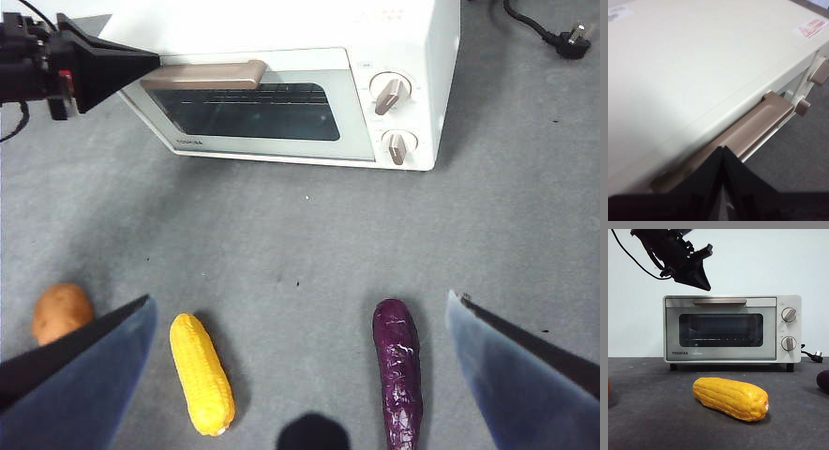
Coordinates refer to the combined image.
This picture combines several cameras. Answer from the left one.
For the jaws to point directly at the corn at (202,372), the camera frame direction is down.
In the gripper's forward direction, the gap from the tips to the eggplant at (399,371) measures 0.18 m.
I need to move sideways to line up with the corn at (202,372), and the move is 0.10 m to the left.
In the camera picture, the vertical way to aim at the oven at (309,84) is up.
To be level with the corn at (202,372), the gripper must still advance 0.22 m.
